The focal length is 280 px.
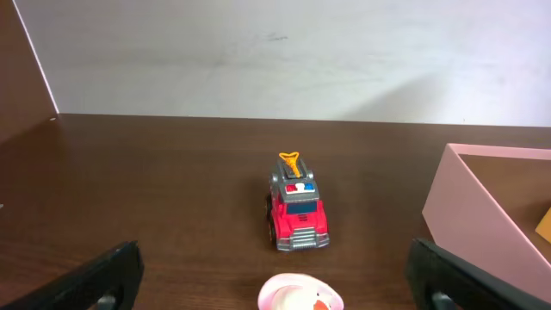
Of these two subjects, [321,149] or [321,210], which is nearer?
[321,210]

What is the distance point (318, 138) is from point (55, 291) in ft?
1.65

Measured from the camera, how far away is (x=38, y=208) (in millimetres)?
362

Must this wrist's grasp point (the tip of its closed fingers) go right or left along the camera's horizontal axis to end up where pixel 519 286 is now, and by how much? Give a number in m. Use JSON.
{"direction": "right", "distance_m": 0.164}

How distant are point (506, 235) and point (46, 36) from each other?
810mm

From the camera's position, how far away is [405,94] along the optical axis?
579 mm

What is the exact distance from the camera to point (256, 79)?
0.59 metres

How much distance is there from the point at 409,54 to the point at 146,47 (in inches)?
20.84

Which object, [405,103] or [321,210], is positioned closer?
[321,210]

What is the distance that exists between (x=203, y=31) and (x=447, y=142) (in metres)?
0.52

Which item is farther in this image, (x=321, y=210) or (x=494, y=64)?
(x=494, y=64)

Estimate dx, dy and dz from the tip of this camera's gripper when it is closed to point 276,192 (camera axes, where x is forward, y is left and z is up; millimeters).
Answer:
(215, -1, -7)

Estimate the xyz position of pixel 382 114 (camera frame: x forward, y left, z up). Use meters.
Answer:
(0.604, -0.229, 0.088)

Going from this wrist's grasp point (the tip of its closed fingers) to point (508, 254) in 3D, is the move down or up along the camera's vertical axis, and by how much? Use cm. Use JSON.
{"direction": "down", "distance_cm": 3.7}

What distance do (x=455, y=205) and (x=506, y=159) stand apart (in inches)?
4.21

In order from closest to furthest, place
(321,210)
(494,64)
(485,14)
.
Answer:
(321,210)
(485,14)
(494,64)

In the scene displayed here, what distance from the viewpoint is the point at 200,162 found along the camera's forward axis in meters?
0.47

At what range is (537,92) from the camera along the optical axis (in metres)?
0.56

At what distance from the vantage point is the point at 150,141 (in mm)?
530

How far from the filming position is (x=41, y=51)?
1.944 feet

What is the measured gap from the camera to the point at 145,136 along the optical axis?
0.55m

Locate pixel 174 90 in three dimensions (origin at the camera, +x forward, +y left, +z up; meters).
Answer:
(0.612, 0.225, 0.142)

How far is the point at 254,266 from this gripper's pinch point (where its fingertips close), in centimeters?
20.9

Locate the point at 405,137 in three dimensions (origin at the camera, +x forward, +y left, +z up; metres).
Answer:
(0.547, -0.252, 0.036)

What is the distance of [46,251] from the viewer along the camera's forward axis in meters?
0.30

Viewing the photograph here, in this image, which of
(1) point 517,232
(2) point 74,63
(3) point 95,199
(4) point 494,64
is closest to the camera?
(1) point 517,232

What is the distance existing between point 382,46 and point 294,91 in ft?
0.63
